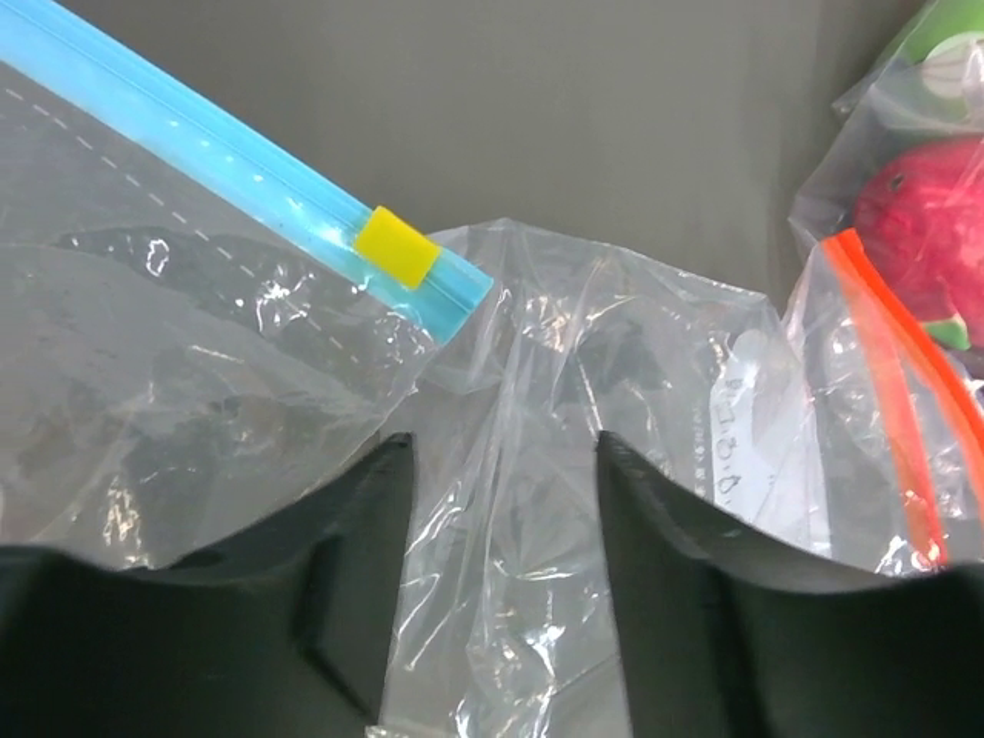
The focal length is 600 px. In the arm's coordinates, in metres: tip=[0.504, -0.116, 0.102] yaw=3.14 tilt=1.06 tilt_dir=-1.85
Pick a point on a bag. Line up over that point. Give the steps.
Bag: pixel (217, 322)
Where the gripper would land: (414, 446)
Gap right in the image ~ -0.067 m
Gap up in the image ~ 0.040 m
Image right, in the arm's axes = (cos(yaw), sin(yaw)) = (cos(3.14), sin(3.14)) = (-1.000, 0.002)
Image up, in the arm's axes = (-sin(yaw), cos(yaw)) = (-0.002, -1.000)
Move = gap right * image right + gap up * image up = -0.067 * (-1.000, 0.002) + 0.040 * (-0.002, -1.000) = (0.067, -0.040) m
Target = tip + move = (0.504, -0.116) + (0.067, -0.040) = (0.571, -0.156) m
Length of the move = sqrt(0.067**2 + (-0.040)**2) = 0.078 m
Lined up already (within 0.02 m)? 0.078 >= 0.02, so no
